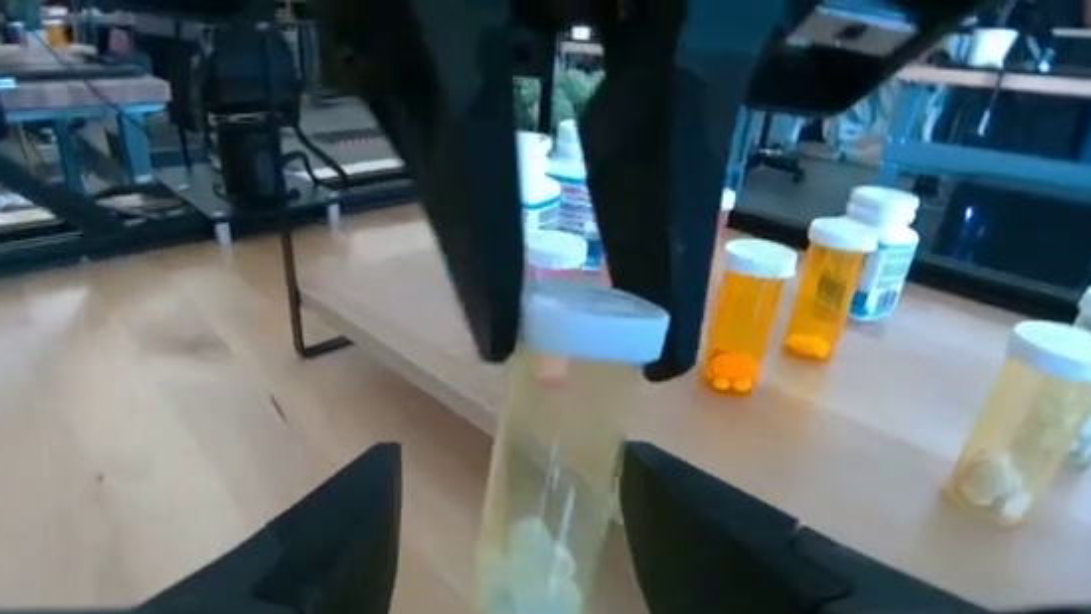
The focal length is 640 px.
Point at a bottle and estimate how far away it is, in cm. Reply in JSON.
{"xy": [1046, 396], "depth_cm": 18.0}
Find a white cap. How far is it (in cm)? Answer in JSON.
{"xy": [591, 320], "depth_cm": 9.9}
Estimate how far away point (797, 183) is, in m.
4.469
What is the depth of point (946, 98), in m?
3.260
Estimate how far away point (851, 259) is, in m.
0.269
